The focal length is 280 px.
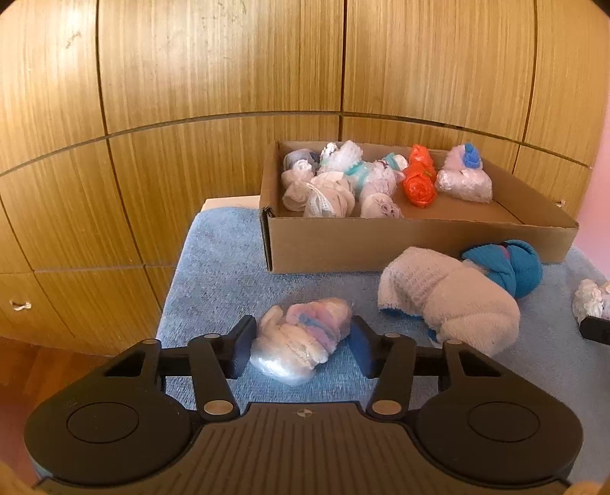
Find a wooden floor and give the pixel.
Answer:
[38,366]

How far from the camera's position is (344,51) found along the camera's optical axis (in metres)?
0.300

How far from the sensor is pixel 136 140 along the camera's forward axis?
33.6 centimetres

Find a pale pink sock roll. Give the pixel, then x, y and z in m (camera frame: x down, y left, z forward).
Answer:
(450, 301), at (0.023, -0.075, 0.136)

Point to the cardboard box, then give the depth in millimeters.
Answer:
(381, 244), 194 millimeters

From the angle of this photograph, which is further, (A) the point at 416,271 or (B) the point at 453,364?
(A) the point at 416,271

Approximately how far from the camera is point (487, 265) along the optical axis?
16.4cm

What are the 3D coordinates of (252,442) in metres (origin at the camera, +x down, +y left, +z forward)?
(0.039, 0.012, 0.049)

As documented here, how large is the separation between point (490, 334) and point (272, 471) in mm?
126

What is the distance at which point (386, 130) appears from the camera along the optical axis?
14.44 inches

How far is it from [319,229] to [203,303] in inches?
3.89

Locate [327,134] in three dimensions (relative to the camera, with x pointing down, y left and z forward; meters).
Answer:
(-0.176, -0.028, 0.377)

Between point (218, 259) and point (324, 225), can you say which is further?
point (218, 259)

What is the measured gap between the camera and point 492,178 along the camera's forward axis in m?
0.335

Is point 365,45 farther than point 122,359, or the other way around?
point 365,45

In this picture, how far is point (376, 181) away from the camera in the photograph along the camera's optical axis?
0.264 m

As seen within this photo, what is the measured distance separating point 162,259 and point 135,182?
5.96 inches

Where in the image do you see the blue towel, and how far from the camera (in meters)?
(214, 267), 0.222 meters

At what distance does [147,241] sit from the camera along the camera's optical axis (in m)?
0.441

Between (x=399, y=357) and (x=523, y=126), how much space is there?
20.05 inches

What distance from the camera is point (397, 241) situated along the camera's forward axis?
0.193 metres
